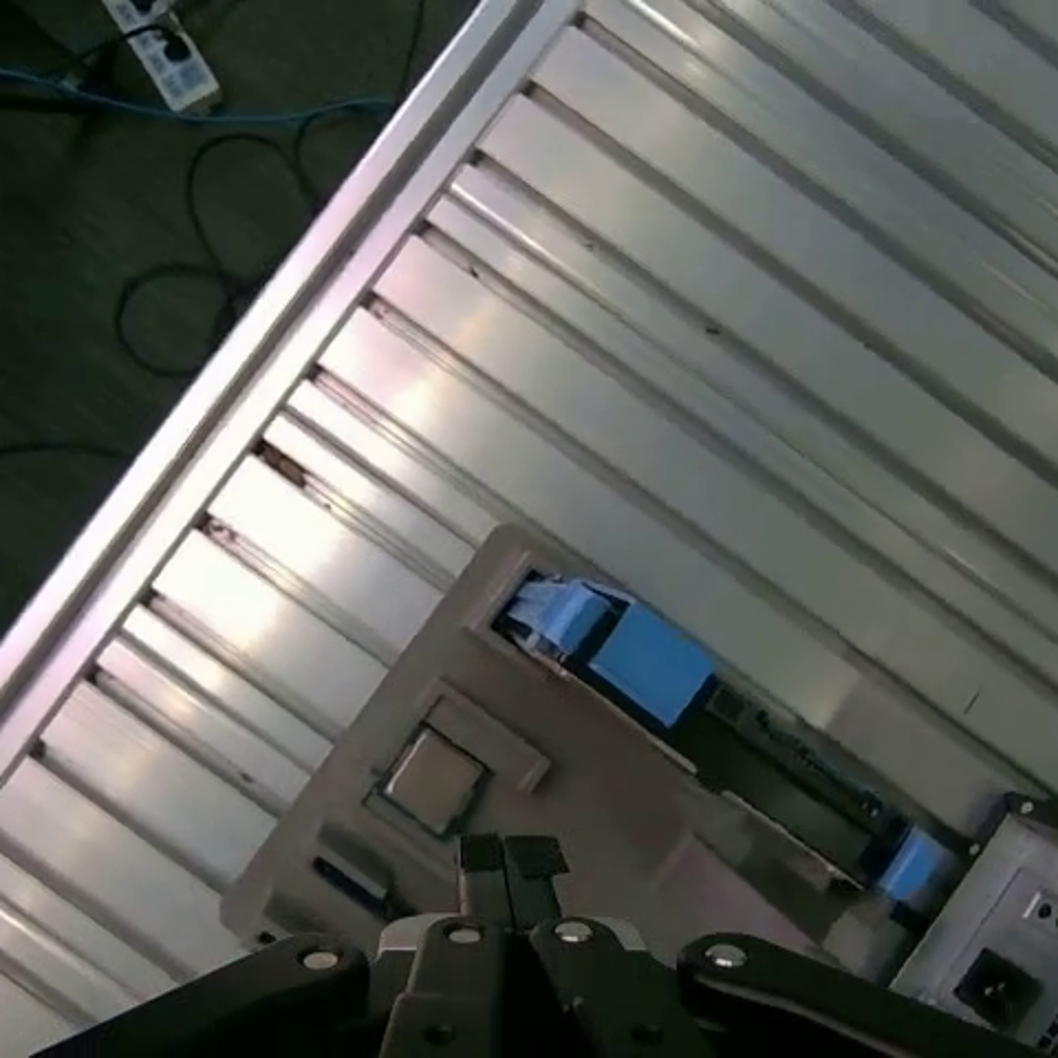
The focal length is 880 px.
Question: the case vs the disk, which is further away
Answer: The case.

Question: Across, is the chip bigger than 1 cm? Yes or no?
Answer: Yes.

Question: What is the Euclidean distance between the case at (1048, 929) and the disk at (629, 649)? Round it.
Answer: 26 cm.

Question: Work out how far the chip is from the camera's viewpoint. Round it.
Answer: 36 cm.

